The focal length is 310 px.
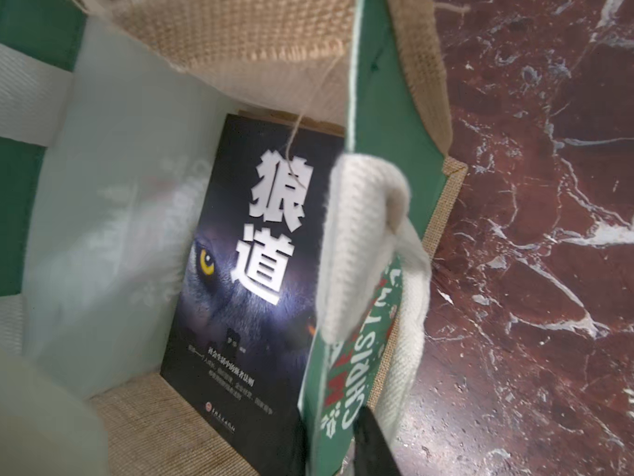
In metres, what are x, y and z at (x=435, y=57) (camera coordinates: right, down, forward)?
(0.034, -0.048, 0.089)

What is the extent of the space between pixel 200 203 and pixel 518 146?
0.868ft

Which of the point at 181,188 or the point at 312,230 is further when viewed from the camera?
the point at 181,188

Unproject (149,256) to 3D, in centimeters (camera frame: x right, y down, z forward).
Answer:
(-12.6, 1.3, 24.3)

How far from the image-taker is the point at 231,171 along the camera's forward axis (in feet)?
0.803

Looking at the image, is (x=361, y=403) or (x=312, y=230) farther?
(x=312, y=230)

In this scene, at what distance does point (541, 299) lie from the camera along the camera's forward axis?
0.243 metres

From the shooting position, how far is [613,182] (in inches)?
8.94

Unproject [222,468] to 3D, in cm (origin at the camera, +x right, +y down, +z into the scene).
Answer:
(-6.3, 14.3, 21.0)

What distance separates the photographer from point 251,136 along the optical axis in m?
0.237

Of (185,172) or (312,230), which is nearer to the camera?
(312,230)

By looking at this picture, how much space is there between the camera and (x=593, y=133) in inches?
9.19

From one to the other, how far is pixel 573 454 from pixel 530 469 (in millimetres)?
33

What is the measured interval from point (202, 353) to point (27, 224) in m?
0.133

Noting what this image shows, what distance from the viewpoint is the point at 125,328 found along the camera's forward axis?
24.0 cm

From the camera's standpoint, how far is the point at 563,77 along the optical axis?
0.243m

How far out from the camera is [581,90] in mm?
237

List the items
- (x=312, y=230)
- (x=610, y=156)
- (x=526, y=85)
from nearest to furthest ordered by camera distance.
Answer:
1. (x=312, y=230)
2. (x=610, y=156)
3. (x=526, y=85)

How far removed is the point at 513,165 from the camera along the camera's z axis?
25.6 cm

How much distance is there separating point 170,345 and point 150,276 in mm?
59

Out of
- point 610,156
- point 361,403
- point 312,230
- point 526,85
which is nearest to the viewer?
point 361,403

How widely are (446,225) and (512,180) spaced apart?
0.061 m

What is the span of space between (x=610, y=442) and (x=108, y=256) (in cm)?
37.7
